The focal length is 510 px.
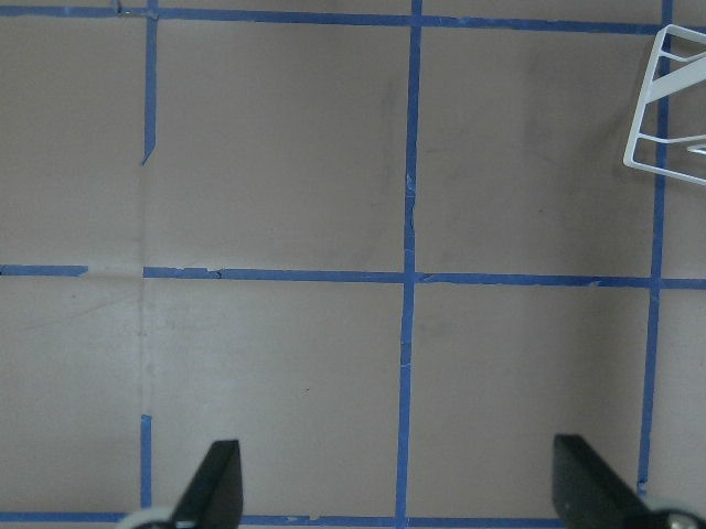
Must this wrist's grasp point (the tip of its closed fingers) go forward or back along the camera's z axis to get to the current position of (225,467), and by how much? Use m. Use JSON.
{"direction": "back", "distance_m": 0.030}

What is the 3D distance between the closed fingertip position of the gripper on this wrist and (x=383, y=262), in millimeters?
333

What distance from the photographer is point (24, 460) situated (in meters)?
0.49

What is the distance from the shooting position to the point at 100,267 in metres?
0.48

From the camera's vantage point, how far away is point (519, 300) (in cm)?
49.2

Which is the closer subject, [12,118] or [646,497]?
[12,118]

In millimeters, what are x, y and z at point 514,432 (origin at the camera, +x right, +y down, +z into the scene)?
(155, 164, 499)

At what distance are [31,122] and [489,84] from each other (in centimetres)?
42.7

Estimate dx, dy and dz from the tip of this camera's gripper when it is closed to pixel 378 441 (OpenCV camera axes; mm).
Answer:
(11, 114, 336)

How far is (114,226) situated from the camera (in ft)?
1.57

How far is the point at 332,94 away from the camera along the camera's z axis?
1.568 feet

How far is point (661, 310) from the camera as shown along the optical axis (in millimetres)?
495

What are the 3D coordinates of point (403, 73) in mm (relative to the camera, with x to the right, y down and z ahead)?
(45, -178, 478)

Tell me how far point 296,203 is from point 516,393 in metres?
0.28

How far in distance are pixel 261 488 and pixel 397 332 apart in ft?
0.66

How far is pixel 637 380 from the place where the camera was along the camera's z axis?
1.636 feet

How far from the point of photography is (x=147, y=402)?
490 millimetres

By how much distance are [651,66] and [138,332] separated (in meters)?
0.54

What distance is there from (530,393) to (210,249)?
33.7 centimetres

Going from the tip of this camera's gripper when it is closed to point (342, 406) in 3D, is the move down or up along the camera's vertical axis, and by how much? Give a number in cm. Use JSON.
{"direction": "down", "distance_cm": 7.9}

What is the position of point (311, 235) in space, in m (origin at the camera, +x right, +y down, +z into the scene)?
(-0.041, -0.028, 0.484)

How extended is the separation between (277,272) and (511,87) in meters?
0.28

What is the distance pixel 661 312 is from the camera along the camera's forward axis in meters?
0.49
